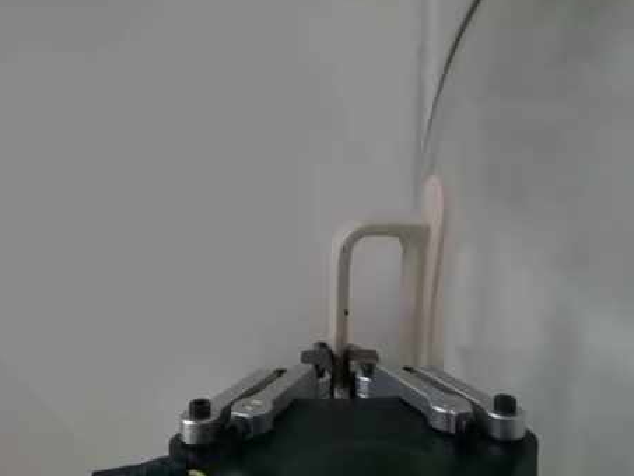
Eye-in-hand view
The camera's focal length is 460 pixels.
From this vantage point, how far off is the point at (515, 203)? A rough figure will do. 31 cm
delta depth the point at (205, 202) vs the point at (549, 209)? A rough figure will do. 32 cm
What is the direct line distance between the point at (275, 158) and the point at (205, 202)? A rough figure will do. 11 cm
